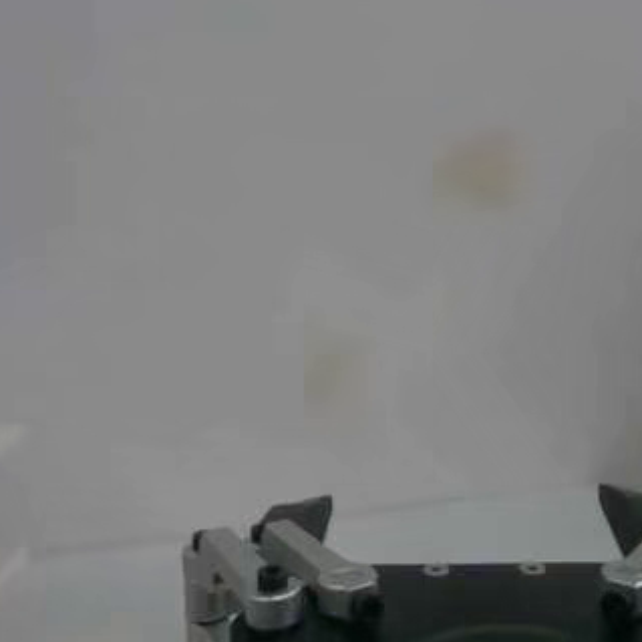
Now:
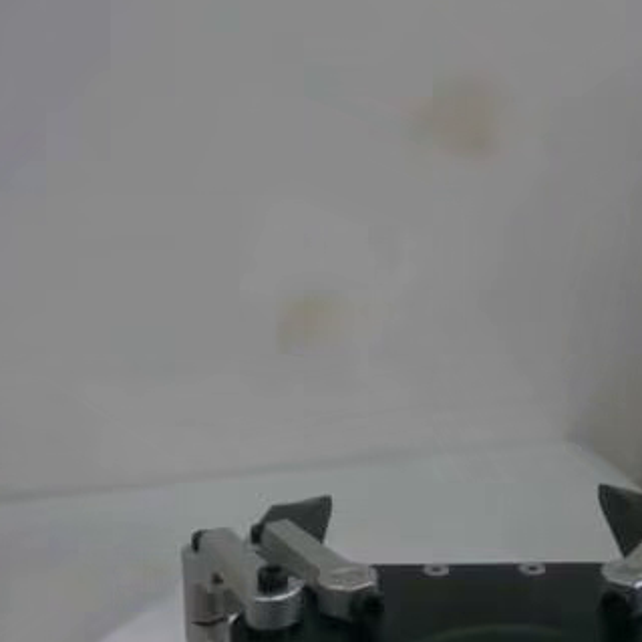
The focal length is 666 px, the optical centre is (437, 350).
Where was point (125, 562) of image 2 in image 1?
[158, 623]
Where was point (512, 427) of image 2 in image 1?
[536, 473]
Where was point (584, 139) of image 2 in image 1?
[599, 188]
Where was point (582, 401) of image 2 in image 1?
[606, 445]
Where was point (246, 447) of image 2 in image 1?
[273, 501]
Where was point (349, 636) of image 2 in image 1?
on the gripper
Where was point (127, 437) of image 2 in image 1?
[158, 494]
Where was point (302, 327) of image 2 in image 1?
[327, 380]
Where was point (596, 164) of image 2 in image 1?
[612, 211]
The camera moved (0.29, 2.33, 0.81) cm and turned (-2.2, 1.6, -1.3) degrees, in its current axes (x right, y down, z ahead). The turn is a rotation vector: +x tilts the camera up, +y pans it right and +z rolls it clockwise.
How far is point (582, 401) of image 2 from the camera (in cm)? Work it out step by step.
In image 1: (606, 445)
Lens distortion: small
Without the rotation = (606, 445) rotated by (2.2, -1.6, 1.3) degrees = (584, 422)
Parallax in y = 422 - 401 = 21 px
Pixels from centre = 422 - 350 = 72 px
Depth = (focal length · move down - pixels from centre · move ahead) / parallax = (666 · 2.33 - 72 · 0.81) / 21 = (1551.78 - 58.32) / 21 = 1493.46 / 21 = 71.1 cm
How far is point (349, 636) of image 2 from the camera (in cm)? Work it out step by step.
In image 1: it moves with the camera, so can't triangulate
Depth by eye ≈ 13.9 cm
